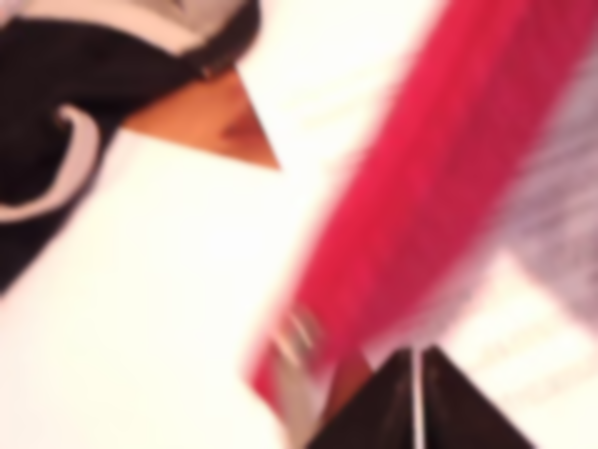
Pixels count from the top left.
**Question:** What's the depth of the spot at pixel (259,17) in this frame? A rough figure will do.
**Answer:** about 41 cm

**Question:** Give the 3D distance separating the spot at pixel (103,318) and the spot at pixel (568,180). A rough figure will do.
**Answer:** about 21 cm

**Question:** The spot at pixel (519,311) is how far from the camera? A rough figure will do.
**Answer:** about 33 cm

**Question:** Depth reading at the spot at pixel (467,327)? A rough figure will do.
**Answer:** about 33 cm

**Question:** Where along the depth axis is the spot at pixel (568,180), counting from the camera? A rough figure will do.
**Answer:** about 35 cm

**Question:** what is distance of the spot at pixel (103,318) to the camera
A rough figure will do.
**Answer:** about 36 cm

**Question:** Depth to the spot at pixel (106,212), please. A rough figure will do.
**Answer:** about 39 cm

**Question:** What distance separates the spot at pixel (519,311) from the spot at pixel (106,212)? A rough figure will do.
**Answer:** about 19 cm

